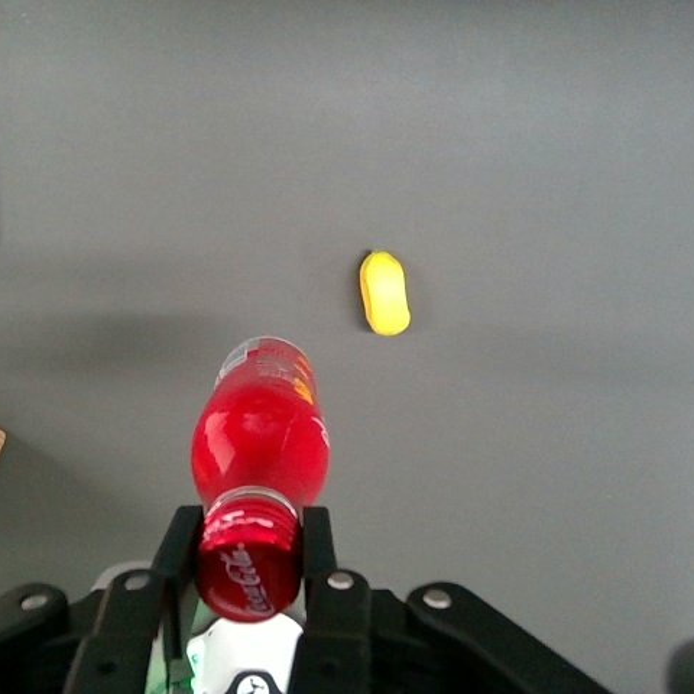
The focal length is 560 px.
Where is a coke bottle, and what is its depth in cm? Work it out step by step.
Pixel: (259, 434)
Edges: (194, 479), (324, 479)
Apparent span = 324 - 194 = 130 px
Physical span: about 4.2 cm
Depth = focal length * physical span / apparent span = 560 * 4.2 / 130 = 18.1 cm
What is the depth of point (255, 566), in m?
0.125
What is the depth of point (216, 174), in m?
0.531
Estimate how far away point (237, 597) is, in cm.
12.8
